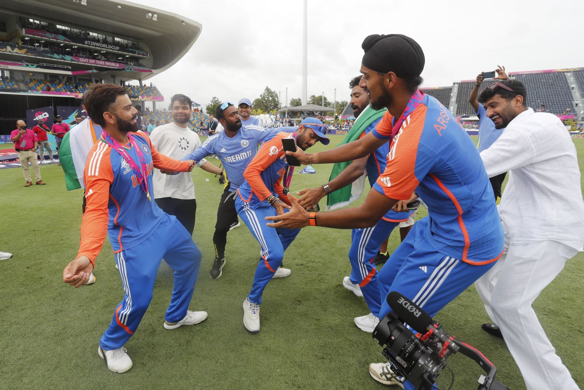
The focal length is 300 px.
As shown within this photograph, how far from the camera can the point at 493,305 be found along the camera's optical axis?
87.9 inches

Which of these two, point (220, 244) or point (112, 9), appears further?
point (112, 9)

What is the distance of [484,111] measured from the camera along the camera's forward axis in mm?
4371

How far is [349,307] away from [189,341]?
176 centimetres

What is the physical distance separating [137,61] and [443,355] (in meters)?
52.6

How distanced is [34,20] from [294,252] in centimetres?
4425

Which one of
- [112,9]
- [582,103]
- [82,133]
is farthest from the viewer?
[582,103]

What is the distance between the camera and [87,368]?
102 inches

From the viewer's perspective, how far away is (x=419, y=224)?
229cm

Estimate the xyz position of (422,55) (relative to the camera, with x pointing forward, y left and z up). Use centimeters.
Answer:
(176, -75, 81)

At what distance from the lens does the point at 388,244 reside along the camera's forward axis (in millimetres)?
5281

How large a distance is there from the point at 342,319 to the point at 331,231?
107 inches

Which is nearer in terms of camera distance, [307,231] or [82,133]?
[82,133]

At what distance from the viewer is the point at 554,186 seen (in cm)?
218

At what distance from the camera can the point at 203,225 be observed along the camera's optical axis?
247 inches

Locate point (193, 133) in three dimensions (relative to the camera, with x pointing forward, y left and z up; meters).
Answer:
(4.73, 1.53, 0.95)

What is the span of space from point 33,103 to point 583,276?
150ft

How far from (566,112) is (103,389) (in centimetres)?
5769

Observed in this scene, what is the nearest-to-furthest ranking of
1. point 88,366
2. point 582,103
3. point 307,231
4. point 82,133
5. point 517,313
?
1. point 517,313
2. point 88,366
3. point 82,133
4. point 307,231
5. point 582,103

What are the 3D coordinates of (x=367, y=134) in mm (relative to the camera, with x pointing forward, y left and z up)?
(2688, -668, 534)

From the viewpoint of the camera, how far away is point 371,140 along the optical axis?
2623 millimetres

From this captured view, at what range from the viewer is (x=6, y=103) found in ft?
102
